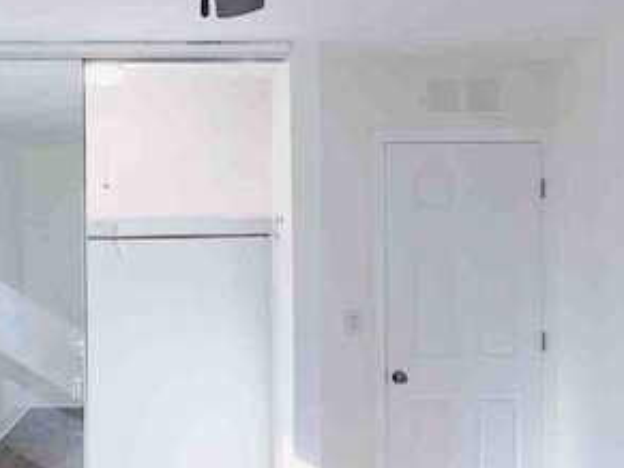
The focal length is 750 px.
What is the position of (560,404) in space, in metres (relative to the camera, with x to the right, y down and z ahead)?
(1.13, 0.78, 3.55)

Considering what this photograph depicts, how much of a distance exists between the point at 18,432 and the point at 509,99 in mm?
2634

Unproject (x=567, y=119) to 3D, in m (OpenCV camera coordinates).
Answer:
(1.13, -0.51, 3.44)

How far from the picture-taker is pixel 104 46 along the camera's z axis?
305 centimetres

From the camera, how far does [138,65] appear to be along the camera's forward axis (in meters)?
3.16

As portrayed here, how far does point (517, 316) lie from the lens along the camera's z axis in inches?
139

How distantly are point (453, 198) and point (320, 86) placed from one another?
0.80 meters

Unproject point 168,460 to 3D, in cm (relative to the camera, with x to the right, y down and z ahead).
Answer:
(-74, 116, 381)

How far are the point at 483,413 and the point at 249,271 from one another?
1318 mm

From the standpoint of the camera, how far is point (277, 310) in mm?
3665

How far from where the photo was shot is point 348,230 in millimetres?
3393

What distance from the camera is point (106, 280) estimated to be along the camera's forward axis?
3796 millimetres

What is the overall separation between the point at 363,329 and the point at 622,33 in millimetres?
1600

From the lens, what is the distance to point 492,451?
139 inches

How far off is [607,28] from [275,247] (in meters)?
1.74

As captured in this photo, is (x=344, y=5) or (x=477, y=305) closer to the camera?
(x=344, y=5)

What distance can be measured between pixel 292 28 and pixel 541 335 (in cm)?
180

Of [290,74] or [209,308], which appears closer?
[290,74]

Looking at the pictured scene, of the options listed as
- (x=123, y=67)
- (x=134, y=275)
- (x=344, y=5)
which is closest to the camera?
(x=344, y=5)

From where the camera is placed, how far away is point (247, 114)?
3909 millimetres

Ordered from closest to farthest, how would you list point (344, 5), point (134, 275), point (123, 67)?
point (344, 5)
point (123, 67)
point (134, 275)

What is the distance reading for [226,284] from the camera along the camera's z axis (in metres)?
3.86

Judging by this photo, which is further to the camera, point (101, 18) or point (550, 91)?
point (550, 91)
